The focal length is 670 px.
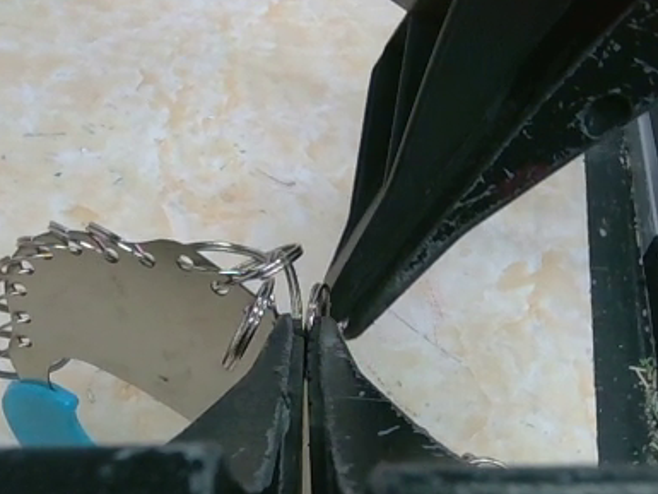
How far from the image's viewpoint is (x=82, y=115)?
0.414 m

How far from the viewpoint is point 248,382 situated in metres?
0.105

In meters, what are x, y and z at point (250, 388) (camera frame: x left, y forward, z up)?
(0.012, 0.102, -0.022)

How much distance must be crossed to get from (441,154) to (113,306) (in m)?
0.092

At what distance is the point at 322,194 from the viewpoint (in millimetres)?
395

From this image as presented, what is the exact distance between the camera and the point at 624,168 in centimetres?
48.8

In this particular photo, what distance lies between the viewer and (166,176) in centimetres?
38.5

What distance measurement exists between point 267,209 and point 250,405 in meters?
0.289

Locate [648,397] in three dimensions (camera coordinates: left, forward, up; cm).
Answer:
(-16.4, 34.7, -7.7)

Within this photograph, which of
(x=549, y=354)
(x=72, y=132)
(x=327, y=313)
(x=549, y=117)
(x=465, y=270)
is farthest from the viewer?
(x=72, y=132)

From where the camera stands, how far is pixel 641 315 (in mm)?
387

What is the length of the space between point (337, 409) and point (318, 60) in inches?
17.23

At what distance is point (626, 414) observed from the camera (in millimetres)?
337

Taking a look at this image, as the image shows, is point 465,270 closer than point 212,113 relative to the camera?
Yes

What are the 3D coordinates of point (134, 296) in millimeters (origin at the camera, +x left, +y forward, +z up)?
(49, 167, -13)

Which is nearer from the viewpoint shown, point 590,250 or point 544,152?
point 544,152

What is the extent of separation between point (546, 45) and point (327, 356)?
7.0 centimetres

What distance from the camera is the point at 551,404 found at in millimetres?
315

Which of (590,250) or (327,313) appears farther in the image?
(590,250)

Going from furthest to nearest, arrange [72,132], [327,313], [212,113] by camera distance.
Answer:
[212,113], [72,132], [327,313]

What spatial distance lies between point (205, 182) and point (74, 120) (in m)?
0.099

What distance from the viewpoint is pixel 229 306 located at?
6.43 inches

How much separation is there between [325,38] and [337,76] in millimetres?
53
